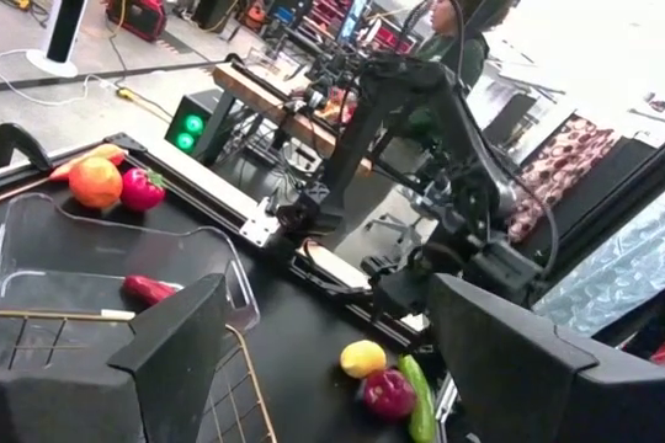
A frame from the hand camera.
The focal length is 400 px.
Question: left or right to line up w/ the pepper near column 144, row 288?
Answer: I'm going with left.

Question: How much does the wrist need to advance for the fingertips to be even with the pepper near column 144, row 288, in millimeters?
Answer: Roughly 346 mm.

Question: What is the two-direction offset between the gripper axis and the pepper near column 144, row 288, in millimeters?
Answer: The gripper should go 203 mm left and 190 mm down.

